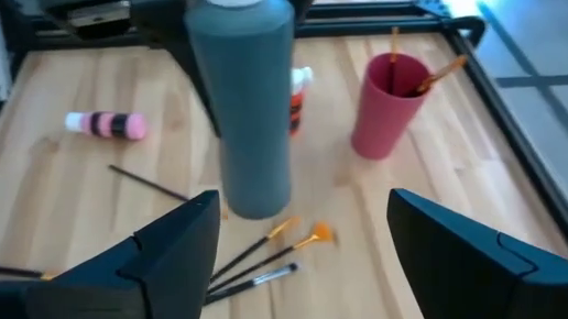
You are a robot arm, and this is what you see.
> i need the depth for point (208, 164)
Options: 47.6 cm | 89.0 cm
47.6 cm
> Is point (384, 318) or is point (236, 141) the farther one from the camera?
Options: point (384, 318) | point (236, 141)
point (384, 318)
> I need to know: is point (126, 232) over 30 cm from the camera?
Options: Yes | No
Yes
> How far off is point (206, 149) from whoever took this picture?
Options: 94.4 cm | 48.9 cm
48.9 cm
> Camera distance of point (231, 205)?
Options: 23.7 cm | 10.9 cm
23.7 cm
> Guess how far point (39, 227) is from the lens.
Options: 20.1 cm | 41.6 cm
41.6 cm
> Tell me how far it is between point (206, 149) and point (208, 164).
Options: 1.4 cm | 2.6 cm | 8.4 cm | 4.6 cm
2.6 cm
